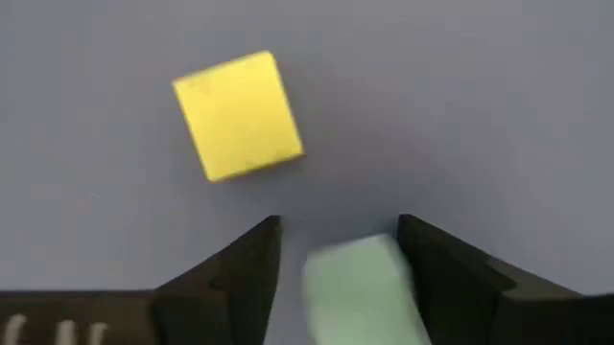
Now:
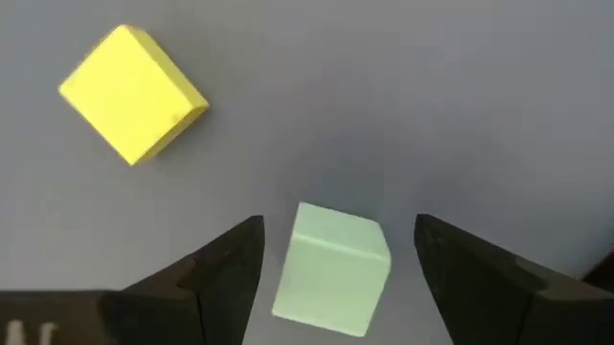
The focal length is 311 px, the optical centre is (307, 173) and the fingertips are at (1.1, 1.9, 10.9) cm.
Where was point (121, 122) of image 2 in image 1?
[222, 138]
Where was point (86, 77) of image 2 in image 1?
[210, 87]
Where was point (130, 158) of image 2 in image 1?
[213, 173]
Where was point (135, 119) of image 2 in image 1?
[238, 141]
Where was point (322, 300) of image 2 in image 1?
out of view
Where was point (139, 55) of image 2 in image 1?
[270, 87]
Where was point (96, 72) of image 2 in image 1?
[221, 86]
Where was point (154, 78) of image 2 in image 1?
[275, 112]
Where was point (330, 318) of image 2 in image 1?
out of view
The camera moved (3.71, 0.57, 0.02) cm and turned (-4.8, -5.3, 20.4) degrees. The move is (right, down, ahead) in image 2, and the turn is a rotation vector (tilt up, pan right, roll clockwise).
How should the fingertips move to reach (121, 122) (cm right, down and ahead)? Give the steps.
In image 1: (222, 138)
Lens distortion: small
With the camera's turn undone = (222, 138) rotated by (4.8, 5.3, -20.4) degrees = (240, 139)
Shift in x = 240 - 121 = 119 px
Pixels from centre = 240 - 307 = -67 px
Depth = (focal length * move right - pixels from centre * move ahead) / shift = (311 * 3.71 - (-67) * 0.02) / 119 = (1153.81 - (-1.34)) / 119 = 1155.15 / 119 = 9.7 cm
Right of the camera = (x - centre x) * depth / focal length = (121 - 307) * 9.7 / 311 = -5.8 cm
Down from the camera = (y - centre y) * depth / focal length = (122 - 173) * 9.7 / 311 = -1.6 cm
From the fingertips = (right, down, depth) - fingertips = (-5.8, -1.6, 9.7) - (1.1, 1.9, 10.9) = (-6.9, -3.5, -1.2) cm
Between the fingers? no
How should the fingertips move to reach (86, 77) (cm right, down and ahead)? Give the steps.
In image 1: (210, 87)
Lens distortion: small
With the camera's turn undone = (210, 87) rotated by (4.8, 5.3, -20.4) degrees = (210, 96)
Shift in x = 210 - 86 = 124 px
Pixels from centre = 210 - 307 = -97 px
Depth = (focal length * move right - pixels from centre * move ahead) / shift = (311 * 3.71 - (-97) * 0.02) / 124 = (1153.81 - (-1.94)) / 124 = 1155.75 / 124 = 9.3 cm
Right of the camera = (x - centre x) * depth / focal length = (86 - 307) * 9.3 / 311 = -6.6 cm
Down from the camera = (y - centre y) * depth / focal length = (77 - 173) * 9.3 / 311 = -2.9 cm
From the fingertips = (right, down, depth) - fingertips = (-6.6, -2.9, 9.3) - (1.1, 1.9, 10.9) = (-7.7, -4.8, -1.6) cm
Between the fingers? no
